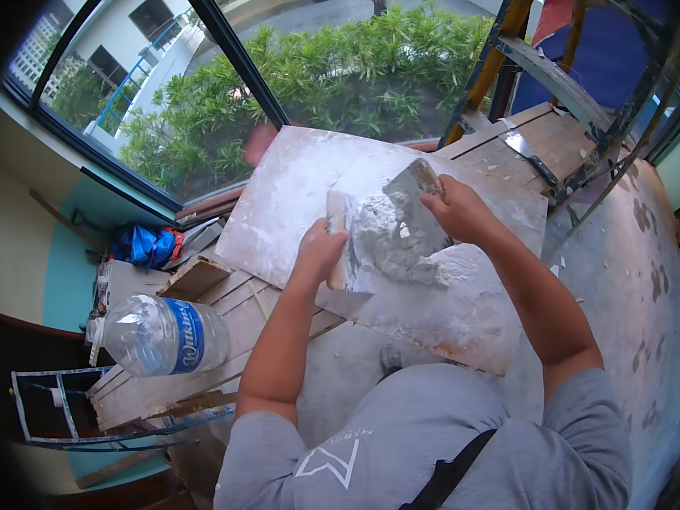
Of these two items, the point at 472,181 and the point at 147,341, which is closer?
the point at 147,341

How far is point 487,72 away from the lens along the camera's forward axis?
50.7 cm

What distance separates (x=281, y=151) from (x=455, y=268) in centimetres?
54.6

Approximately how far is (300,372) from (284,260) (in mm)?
275

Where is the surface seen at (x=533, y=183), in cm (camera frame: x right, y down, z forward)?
(46.6, -17.8, 48.8)

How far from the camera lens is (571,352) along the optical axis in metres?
0.228

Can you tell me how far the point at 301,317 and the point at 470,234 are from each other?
0.273 meters

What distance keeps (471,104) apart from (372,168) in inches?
16.76

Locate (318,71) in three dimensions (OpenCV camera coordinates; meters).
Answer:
(-0.192, -1.355, 1.581)

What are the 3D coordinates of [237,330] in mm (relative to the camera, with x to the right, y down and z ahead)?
(-247, 177, 569)

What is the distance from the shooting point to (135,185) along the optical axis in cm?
136.9

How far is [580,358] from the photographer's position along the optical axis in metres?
0.207

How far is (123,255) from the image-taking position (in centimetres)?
160.8

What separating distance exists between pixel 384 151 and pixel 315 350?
1134 mm

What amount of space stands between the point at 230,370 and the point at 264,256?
29.1cm

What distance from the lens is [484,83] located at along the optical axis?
1.795ft

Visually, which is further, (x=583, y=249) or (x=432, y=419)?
(x=583, y=249)

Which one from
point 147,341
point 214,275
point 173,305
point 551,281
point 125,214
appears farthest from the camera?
point 125,214

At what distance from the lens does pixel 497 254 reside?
299 millimetres

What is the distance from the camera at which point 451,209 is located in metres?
0.328

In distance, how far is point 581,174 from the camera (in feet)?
1.185

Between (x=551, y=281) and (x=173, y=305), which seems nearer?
(x=551, y=281)

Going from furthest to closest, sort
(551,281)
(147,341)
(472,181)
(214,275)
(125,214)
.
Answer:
(125,214), (214,275), (472,181), (147,341), (551,281)
